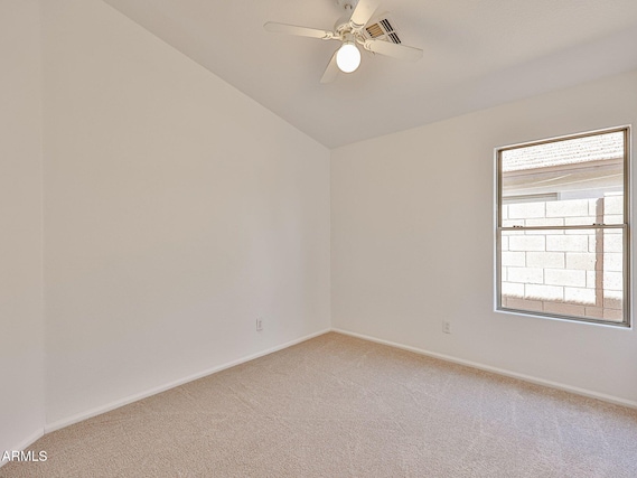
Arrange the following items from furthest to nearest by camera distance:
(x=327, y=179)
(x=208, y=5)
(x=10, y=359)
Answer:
(x=327, y=179)
(x=208, y=5)
(x=10, y=359)

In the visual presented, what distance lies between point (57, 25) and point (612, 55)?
374 centimetres

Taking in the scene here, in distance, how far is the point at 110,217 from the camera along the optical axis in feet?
7.69

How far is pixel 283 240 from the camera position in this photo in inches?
143

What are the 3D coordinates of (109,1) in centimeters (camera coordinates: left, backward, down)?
(152, -232, -172)

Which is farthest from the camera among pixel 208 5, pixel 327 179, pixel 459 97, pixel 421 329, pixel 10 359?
pixel 327 179

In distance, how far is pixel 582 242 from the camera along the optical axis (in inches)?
99.0

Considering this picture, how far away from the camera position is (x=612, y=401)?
228 cm

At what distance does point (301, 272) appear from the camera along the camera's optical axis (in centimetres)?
383

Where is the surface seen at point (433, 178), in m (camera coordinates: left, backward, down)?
(-1.20, -3.26, -0.63)

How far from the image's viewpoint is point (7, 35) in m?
1.82

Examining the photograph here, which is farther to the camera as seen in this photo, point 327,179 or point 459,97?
point 327,179

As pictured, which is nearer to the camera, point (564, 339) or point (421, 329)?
point (564, 339)

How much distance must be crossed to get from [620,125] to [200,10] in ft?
10.5

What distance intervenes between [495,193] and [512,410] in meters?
1.80

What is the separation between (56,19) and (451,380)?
3973 millimetres

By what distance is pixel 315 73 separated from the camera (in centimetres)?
281

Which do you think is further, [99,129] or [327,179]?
[327,179]

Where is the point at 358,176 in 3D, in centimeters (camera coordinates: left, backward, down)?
(-50, -390, -78)

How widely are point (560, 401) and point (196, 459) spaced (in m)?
2.55

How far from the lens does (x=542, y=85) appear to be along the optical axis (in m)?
2.50

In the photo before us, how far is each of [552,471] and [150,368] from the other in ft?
8.99

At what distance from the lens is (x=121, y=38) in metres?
2.41
